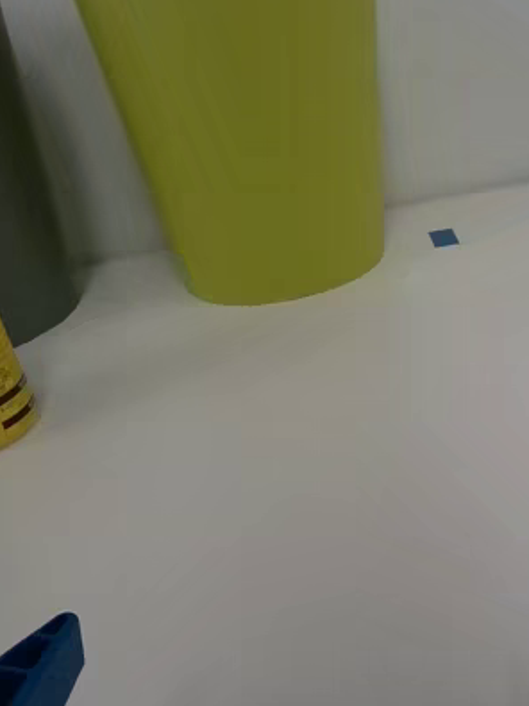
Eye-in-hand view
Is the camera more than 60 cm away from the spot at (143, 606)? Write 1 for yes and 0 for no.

0

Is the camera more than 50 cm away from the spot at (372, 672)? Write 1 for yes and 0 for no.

0

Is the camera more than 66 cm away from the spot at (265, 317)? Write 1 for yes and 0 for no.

0

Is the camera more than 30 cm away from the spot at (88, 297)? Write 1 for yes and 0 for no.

1

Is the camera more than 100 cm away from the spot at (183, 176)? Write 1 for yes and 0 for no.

0

